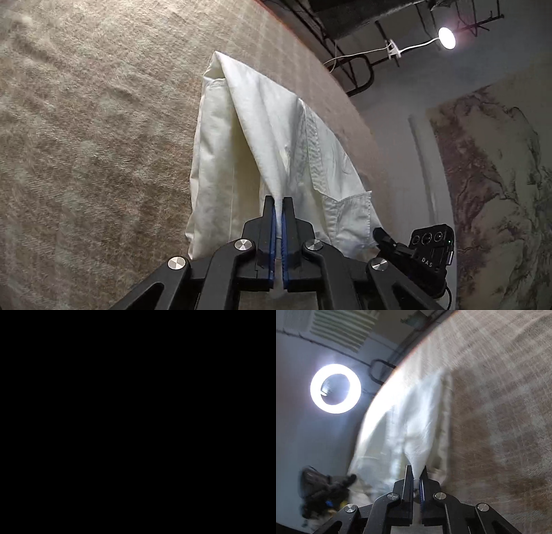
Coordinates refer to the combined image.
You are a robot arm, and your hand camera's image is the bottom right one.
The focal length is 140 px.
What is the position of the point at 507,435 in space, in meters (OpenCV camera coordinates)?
(0.091, 0.012, 0.111)

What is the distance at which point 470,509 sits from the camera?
63 mm

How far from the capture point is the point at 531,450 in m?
0.086

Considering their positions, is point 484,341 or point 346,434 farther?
point 346,434

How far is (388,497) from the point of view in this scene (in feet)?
0.240

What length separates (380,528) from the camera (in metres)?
0.048

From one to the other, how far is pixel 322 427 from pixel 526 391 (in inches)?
103.30

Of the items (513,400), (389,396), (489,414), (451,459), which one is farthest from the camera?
(389,396)

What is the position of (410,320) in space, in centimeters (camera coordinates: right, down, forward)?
(-2.9, -67.6, 73.0)

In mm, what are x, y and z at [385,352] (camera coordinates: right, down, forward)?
(-308, -758, 1335)

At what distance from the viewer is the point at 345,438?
2.296 m

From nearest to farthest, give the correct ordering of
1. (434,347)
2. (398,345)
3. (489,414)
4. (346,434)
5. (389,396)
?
(489,414)
(434,347)
(389,396)
(398,345)
(346,434)

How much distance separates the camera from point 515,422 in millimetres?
107

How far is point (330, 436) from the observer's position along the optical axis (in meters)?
2.136

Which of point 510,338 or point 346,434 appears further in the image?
point 346,434

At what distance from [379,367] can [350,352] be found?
328mm

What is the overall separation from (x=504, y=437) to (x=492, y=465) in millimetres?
30

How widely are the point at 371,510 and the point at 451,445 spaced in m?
0.129

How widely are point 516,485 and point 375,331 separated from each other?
1484 mm

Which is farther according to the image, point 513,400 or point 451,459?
point 451,459

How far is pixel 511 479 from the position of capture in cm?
9.2

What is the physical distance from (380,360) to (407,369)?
93.3 centimetres

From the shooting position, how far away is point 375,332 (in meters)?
1.128
